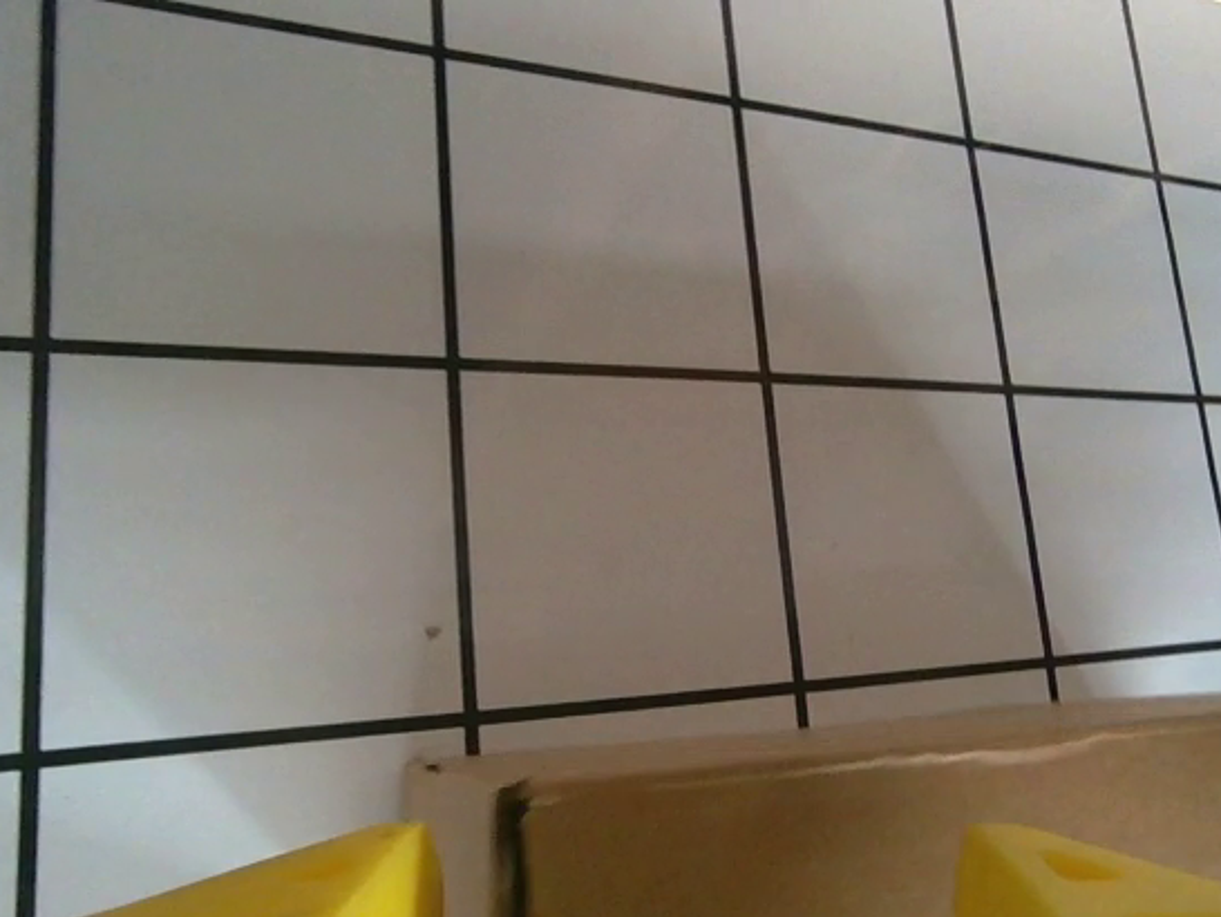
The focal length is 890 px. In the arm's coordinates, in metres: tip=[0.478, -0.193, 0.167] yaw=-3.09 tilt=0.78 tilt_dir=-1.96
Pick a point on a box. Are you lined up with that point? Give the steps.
Box: at (727, 904)
Going straight down, the gripper lands at: (681, 859)
Gap right in the image ≈ 0.005 m
Gap up in the image ≈ -0.005 m
Image right, in the arm's axes = (cos(yaw), sin(yaw)) = (cos(-3.09), sin(-3.09)) = (-0.999, -0.052)
Image up, in the arm's axes = (-sin(yaw), cos(yaw)) = (0.052, -0.999)
Move = gap right · image right + gap up · image up = 0.005 · (-0.999, -0.052) + (-0.005) · (0.052, -0.999) = (-0.005, 0.005) m
Target = tip + move = (0.478, -0.193) + (-0.005, 0.005) = (0.473, -0.188) m
Length of the move = √((-0.005)² + 0.005²) = 0.007 m
Lined up (within 0.02 m)? 0.007 < 0.02, so yes
